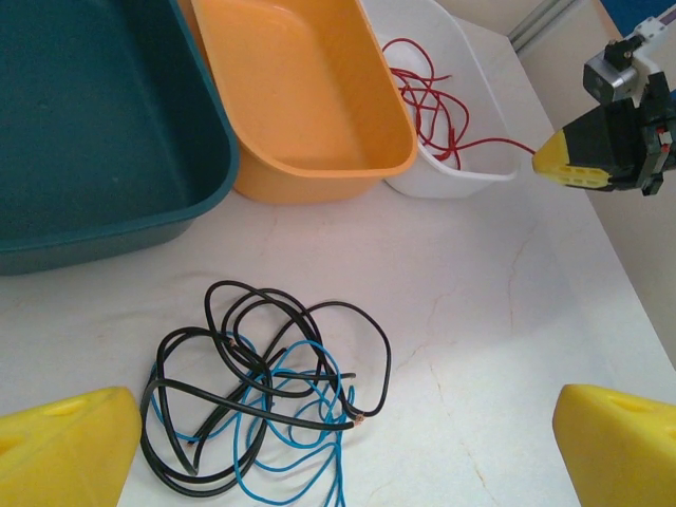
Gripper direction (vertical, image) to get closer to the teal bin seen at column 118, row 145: up.
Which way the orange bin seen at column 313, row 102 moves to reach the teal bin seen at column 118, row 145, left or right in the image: left.
